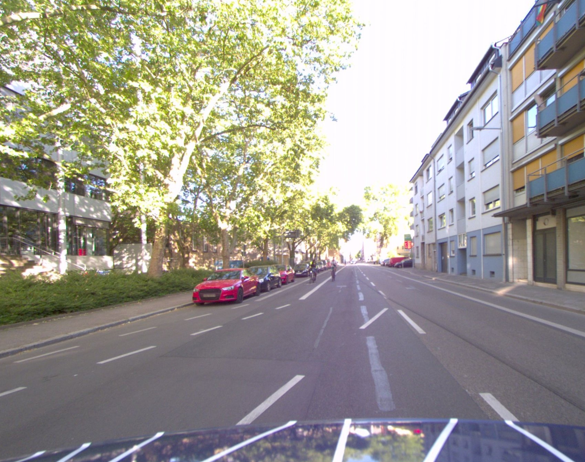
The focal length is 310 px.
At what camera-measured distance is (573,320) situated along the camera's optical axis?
688 centimetres

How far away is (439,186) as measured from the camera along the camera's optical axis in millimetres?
29677

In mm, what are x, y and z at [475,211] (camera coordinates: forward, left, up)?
(21539, -13864, 1506)

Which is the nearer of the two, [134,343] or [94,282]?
[134,343]

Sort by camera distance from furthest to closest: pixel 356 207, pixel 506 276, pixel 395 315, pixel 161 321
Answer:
pixel 356 207 → pixel 506 276 → pixel 161 321 → pixel 395 315

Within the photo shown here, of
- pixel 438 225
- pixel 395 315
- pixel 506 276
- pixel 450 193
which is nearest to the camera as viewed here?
pixel 395 315

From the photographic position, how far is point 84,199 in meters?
29.1

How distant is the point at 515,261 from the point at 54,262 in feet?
101

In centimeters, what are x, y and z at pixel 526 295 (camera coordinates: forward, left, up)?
(1100, -957, -258)

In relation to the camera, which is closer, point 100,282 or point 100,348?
point 100,348

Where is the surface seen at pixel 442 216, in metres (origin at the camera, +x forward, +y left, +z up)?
(29.63, -15.37, 1.45)

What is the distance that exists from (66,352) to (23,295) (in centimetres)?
454

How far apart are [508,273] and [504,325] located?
11.0 meters

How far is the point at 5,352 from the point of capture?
7.33m

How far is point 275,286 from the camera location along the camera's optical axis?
18.9 meters

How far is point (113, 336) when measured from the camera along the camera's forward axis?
8.74 metres

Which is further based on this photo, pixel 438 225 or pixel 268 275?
pixel 438 225

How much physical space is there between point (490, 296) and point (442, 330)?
7464 millimetres

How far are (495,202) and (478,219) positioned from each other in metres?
2.35

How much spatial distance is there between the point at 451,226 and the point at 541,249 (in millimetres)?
13203

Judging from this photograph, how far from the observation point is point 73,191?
93.5 feet

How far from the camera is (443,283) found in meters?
19.3

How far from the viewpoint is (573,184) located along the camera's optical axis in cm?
887
